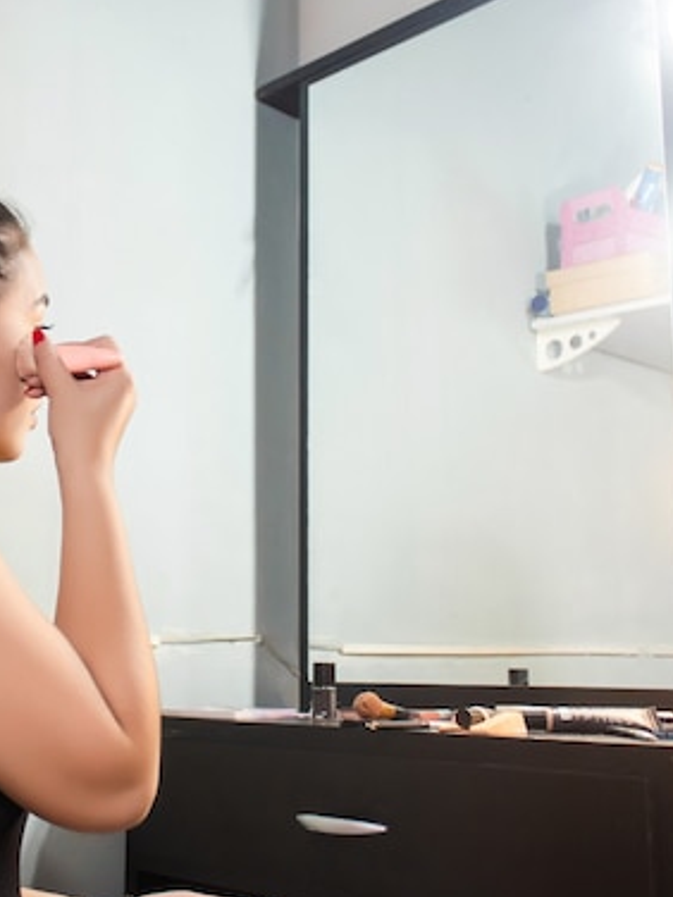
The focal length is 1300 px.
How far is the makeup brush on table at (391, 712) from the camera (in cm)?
125.2
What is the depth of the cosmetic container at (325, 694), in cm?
135.0
